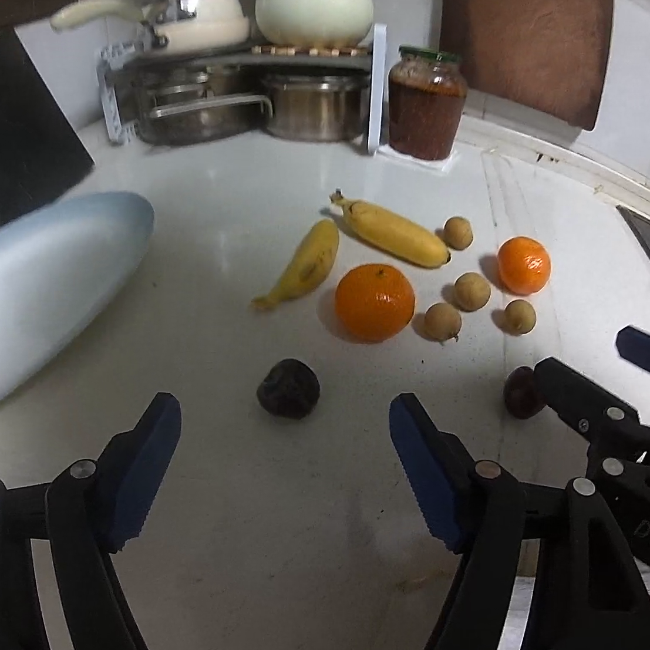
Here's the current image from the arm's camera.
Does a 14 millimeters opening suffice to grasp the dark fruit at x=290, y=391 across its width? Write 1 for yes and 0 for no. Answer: 0
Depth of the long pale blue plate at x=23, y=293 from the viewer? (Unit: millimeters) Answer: around 246 millimeters
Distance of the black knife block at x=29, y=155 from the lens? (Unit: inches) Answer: around 12.1 inches
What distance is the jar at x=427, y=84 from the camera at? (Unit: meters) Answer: around 0.341 meters
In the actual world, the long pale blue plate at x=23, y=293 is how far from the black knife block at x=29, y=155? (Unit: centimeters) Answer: around 18.4 centimeters
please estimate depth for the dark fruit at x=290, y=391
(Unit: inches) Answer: around 6.5 inches
